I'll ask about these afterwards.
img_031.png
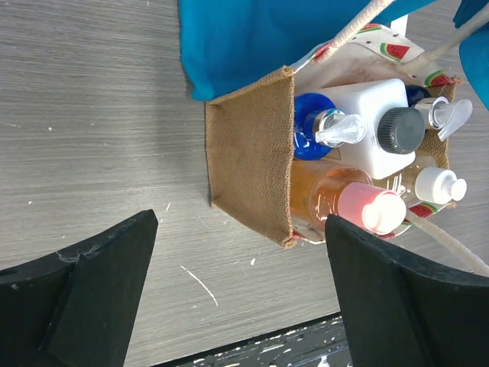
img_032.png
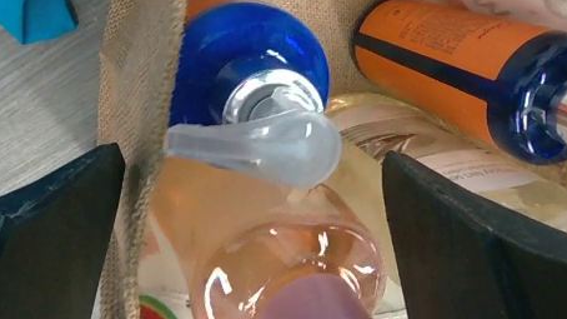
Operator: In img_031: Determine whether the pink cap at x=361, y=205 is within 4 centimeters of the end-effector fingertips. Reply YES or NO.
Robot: NO.
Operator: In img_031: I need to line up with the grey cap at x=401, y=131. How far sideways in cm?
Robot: To line the gripper up with the grey cap at x=401, y=131, it needs to move 11.7 centimeters to the right.
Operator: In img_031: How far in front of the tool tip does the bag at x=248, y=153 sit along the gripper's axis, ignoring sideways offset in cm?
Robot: The remaining forward travel before the fingers are even with the bag at x=248, y=153 is 10.8 centimeters.
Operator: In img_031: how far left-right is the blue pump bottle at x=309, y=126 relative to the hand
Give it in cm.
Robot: The left/right gap between the gripper fingers and the blue pump bottle at x=309, y=126 measures 5.1 centimeters to the right.
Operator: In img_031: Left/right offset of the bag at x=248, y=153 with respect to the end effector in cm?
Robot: The TCP must translate sideways to align with the bag at x=248, y=153, by 0.5 centimeters to the right.
